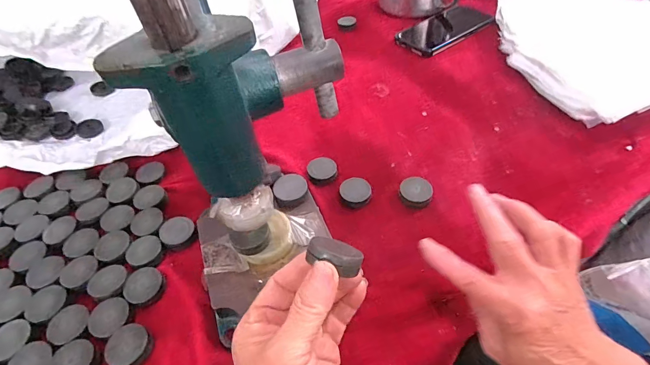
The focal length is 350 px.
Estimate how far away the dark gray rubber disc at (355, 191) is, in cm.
36.1
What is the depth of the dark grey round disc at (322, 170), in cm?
38.6
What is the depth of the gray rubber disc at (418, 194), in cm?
35.7
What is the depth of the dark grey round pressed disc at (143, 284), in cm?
30.8
